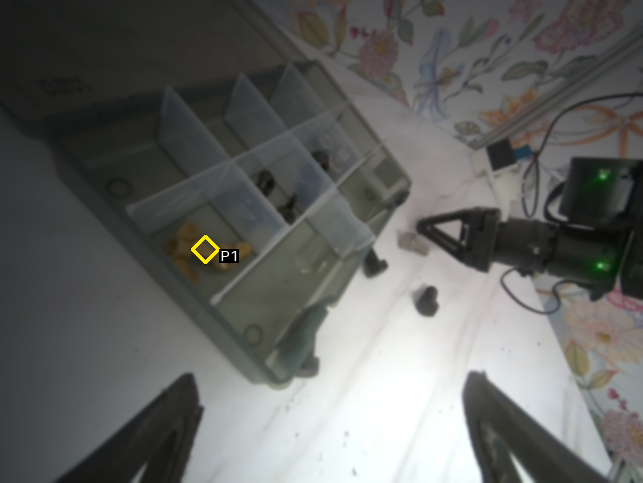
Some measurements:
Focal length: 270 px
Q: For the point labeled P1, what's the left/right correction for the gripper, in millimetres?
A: 94 mm left.
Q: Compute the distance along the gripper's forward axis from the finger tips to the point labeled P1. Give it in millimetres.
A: 119 mm.
